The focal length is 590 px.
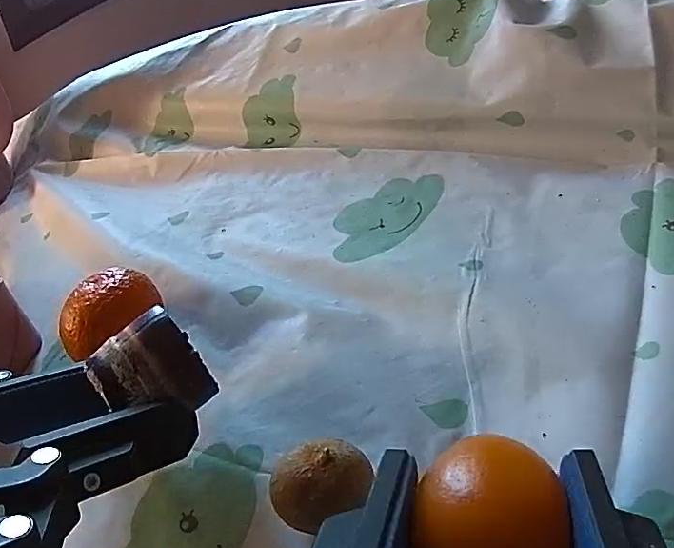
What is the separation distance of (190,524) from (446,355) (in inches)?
3.77

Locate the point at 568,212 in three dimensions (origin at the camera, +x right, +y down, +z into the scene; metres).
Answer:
(0.091, -0.026, 0.218)

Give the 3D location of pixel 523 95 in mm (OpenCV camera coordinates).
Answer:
(86, -87, 262)

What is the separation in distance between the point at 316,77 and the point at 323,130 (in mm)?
34

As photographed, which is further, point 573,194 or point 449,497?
point 573,194

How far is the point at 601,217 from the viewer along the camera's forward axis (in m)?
0.209

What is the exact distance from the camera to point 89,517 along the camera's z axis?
0.572 feet

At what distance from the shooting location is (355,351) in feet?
0.637

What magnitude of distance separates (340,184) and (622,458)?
0.648 feet

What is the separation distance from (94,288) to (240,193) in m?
0.114

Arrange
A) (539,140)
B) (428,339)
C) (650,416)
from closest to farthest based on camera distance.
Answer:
(650,416) < (428,339) < (539,140)

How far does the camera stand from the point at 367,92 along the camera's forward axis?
313 mm

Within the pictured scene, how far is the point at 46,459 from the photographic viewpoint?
0.121m

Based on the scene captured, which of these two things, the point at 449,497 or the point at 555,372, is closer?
the point at 449,497

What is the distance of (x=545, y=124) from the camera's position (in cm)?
25.8

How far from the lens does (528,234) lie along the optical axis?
215mm

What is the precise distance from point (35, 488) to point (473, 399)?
0.120 meters

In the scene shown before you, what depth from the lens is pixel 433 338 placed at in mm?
187

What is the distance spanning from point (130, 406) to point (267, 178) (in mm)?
186

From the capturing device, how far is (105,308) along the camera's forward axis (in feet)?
0.695

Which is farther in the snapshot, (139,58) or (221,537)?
(139,58)

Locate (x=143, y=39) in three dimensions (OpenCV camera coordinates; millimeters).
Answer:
(-474, -535, 1236)

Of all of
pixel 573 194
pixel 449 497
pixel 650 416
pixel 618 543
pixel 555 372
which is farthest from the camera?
pixel 573 194
